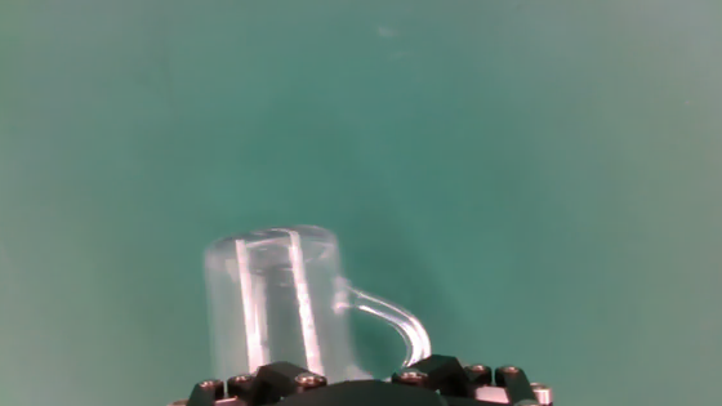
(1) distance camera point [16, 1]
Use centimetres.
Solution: 39.2
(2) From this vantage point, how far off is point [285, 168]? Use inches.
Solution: 15.0
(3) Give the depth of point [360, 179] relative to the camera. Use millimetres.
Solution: 383
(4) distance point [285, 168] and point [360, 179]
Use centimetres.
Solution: 5.0
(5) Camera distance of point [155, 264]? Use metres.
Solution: 0.363
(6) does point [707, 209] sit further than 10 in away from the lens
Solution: Yes.
